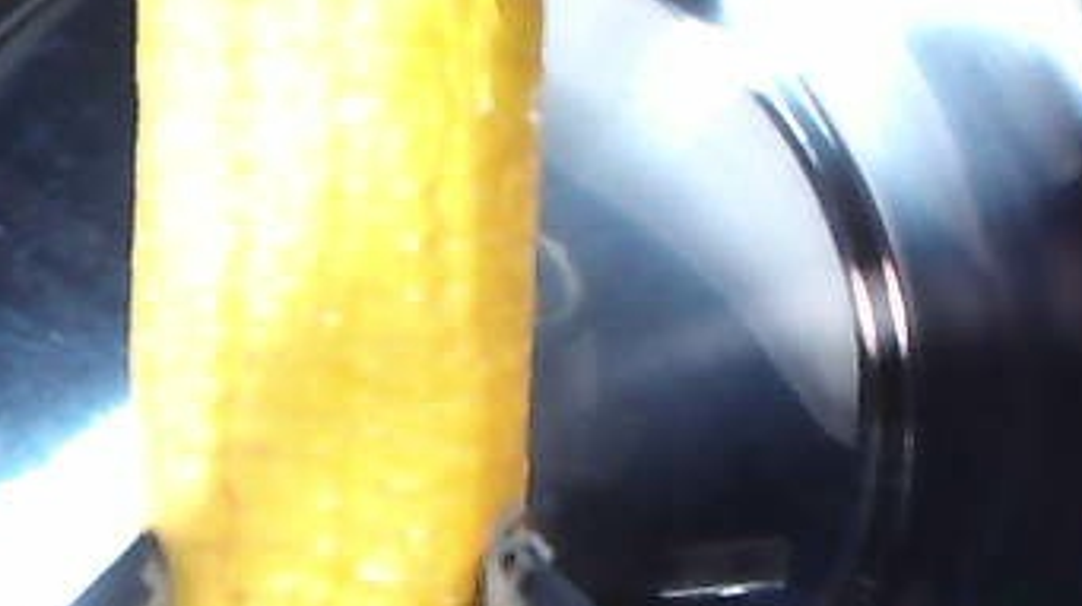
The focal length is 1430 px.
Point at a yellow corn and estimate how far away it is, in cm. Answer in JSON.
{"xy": [334, 176], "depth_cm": 12.4}
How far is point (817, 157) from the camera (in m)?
0.18
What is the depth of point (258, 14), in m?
0.12
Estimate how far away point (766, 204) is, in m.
0.19
